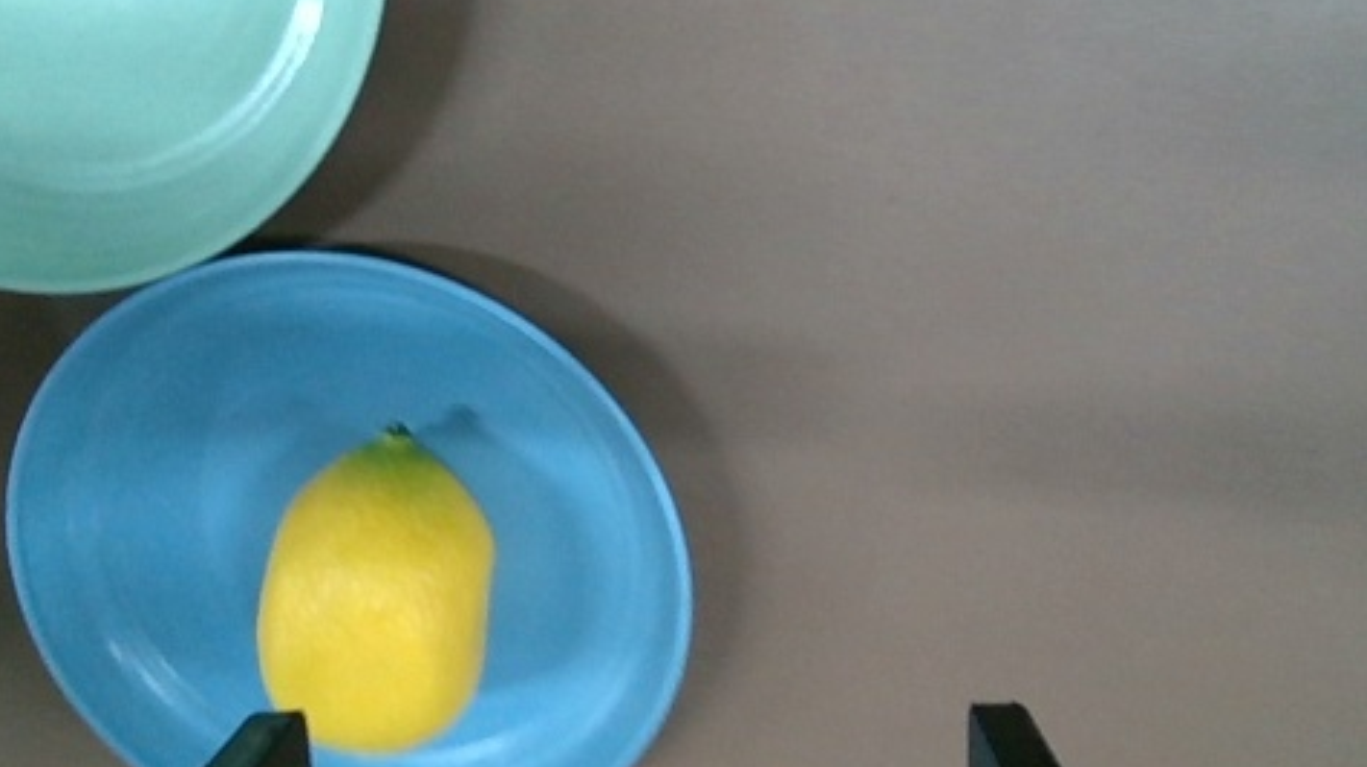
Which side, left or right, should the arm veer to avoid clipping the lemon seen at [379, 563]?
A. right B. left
A
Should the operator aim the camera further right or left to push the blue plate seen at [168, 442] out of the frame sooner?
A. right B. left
A
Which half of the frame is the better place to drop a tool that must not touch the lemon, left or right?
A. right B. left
A
